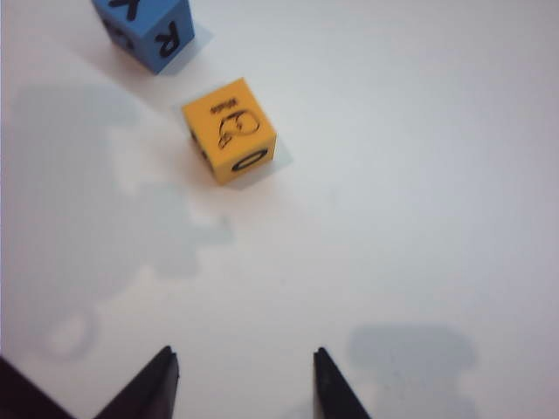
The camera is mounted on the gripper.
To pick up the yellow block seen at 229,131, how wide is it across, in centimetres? I'd say 5.2 cm.
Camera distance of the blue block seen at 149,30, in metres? Close to 0.289 m.
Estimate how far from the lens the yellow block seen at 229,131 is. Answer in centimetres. Depth: 27.5 cm.
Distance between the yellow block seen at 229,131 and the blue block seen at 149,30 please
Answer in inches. Looks like 3.8 in.
